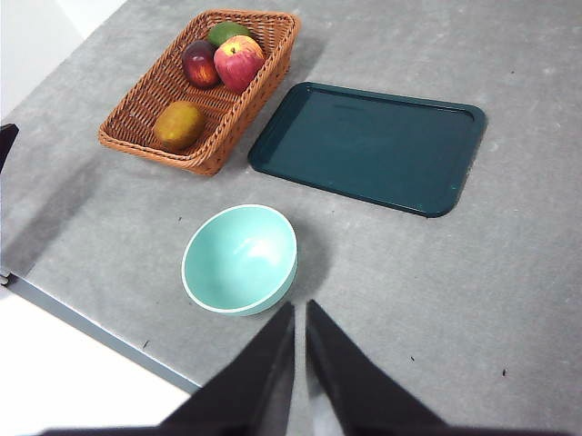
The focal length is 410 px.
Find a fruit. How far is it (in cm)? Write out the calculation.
Position in the image: (239, 58)
Edges: (221, 78), (256, 44)
Apparent span = sqrt((256 - 221)^2 + (78 - 44)^2) = 49 px
True span ≈ 6.7 cm
Distance from the camera = focal length * true span / apparent span = 410 * 6.7 / 49 = 56.1 cm
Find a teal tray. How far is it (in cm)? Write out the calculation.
Position in the image: (395, 152)
Edges: (273, 116), (470, 166)
Apparent span = sqrt((470 - 273)^2 + (166 - 116)^2) = 203 px
True span ≈ 26.7 cm
Distance from the camera = focal length * true span / apparent span = 410 * 26.7 / 203 = 53.9 cm
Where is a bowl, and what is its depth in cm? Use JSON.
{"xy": [239, 261], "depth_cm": 46.4}
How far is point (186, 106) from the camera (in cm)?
55.3
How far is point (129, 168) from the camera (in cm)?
59.8
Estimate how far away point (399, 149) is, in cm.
49.4
